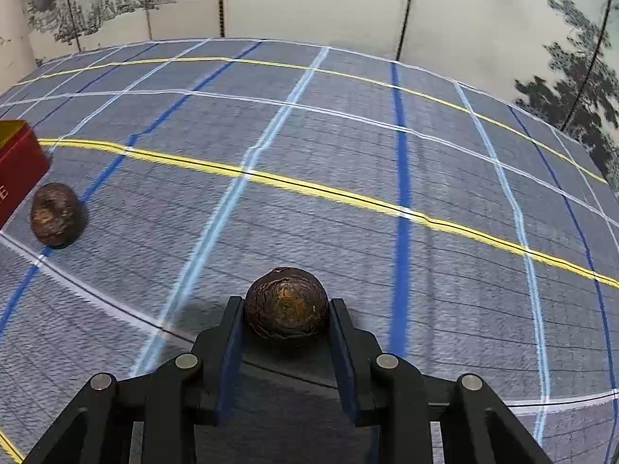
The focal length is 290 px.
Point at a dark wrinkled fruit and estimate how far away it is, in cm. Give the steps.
Pixel: (286, 302)
Edge pixels: (246, 303), (327, 305)
Size in the image = √((327 − 246)² + (305 − 303)²) = 81 px
Actual size ≈ 3.2 cm
Distance from the camera = focal length × actual size / size in the image = 290 × 3.2 / 81 = 11.5 cm
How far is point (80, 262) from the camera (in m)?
0.138
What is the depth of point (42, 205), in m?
0.132
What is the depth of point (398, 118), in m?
0.246
